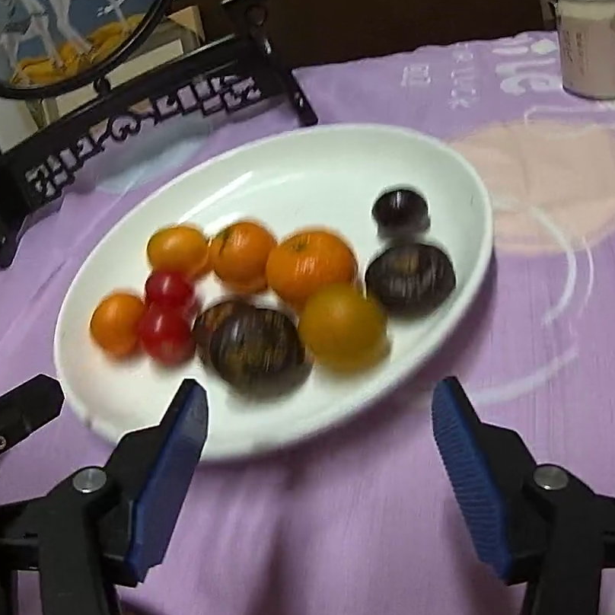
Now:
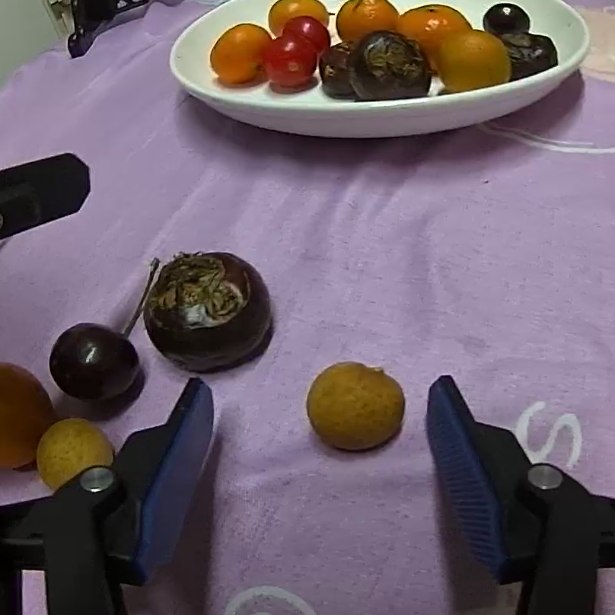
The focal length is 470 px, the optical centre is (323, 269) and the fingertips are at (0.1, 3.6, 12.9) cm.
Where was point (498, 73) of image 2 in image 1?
[374, 342]
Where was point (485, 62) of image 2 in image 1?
[353, 336]
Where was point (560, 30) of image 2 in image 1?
[461, 214]
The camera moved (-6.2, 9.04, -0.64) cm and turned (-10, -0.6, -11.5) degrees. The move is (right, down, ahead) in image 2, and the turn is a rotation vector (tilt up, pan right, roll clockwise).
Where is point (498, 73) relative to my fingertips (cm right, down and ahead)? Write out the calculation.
Same point in image 1: (374, 342)
Lens distortion: too large to triangulate
Depth ≈ 19.2 cm
Right of the camera ≈ 8.1 cm
Down from the camera ≈ -9.0 cm
From the fingertips = (right, down, depth) - fingertips = (8.1, -9.0, 19.2) - (0.1, 3.6, 12.9) = (8.0, -12.6, 6.3) cm
Would closing now pinch that exact spot? no
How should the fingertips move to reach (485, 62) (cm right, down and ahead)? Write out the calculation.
Same point in image 1: (353, 336)
Lens distortion: too large to triangulate
Depth ≈ 19.0 cm
Right of the camera ≈ 7.4 cm
Down from the camera ≈ -9.4 cm
From the fingertips = (right, down, depth) - fingertips = (7.4, -9.4, 19.0) - (0.1, 3.6, 12.9) = (7.3, -13.0, 6.1) cm
Would closing now pinch that exact spot? no
